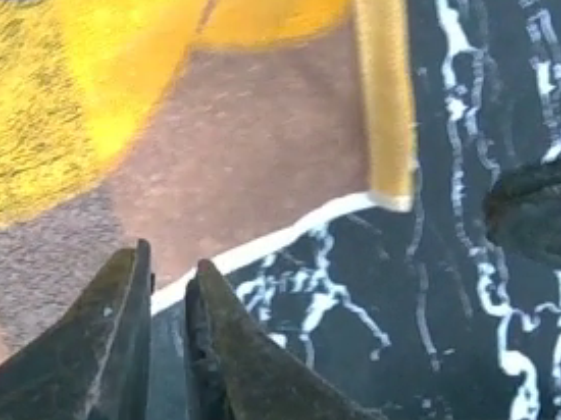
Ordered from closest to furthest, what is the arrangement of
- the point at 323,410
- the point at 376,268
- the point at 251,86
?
1. the point at 323,410
2. the point at 251,86
3. the point at 376,268

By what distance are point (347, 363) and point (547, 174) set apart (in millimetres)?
174

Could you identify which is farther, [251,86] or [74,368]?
[251,86]

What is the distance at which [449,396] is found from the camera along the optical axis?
427 mm

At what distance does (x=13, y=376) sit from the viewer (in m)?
0.092

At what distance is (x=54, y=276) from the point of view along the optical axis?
0.259 metres

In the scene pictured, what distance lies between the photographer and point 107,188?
0.266 m

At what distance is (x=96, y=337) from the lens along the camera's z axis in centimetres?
10.5

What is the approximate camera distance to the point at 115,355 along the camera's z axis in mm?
100

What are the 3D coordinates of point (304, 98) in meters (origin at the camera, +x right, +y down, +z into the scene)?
(0.008, -0.038, 0.304)

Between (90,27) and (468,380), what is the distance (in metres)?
0.269

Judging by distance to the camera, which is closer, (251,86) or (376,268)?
(251,86)

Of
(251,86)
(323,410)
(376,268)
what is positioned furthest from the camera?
(376,268)

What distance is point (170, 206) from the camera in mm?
282

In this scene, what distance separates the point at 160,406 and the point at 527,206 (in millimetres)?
155

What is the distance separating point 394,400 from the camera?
1.311ft

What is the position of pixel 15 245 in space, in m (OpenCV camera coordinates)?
(-0.077, 0.010, 0.248)

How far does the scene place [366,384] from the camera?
38.6 cm

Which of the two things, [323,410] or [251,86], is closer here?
[323,410]

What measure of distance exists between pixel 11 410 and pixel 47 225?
0.585 feet

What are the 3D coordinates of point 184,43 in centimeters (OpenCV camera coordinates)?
(-3.0, -5.2, 27.2)

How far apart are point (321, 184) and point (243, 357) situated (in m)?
0.218
